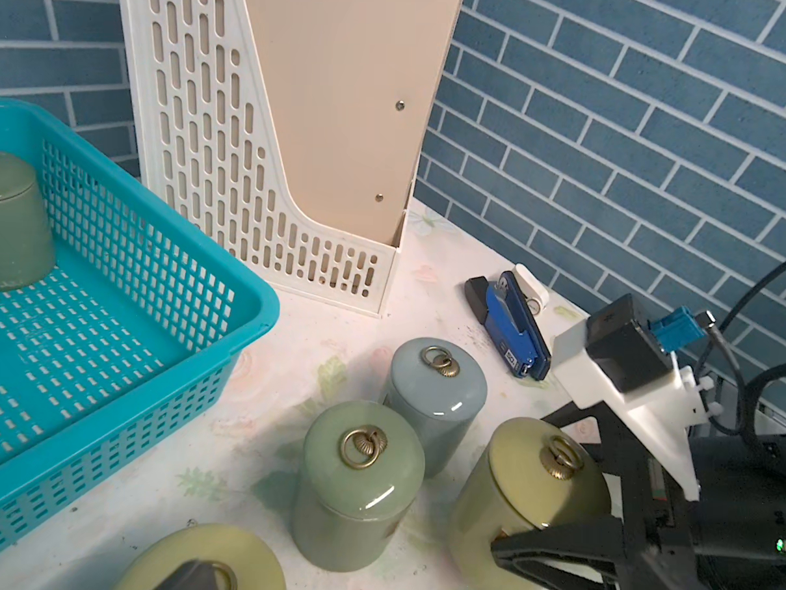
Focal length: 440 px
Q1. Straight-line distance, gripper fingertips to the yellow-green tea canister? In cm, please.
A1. 17.5 centimeters.

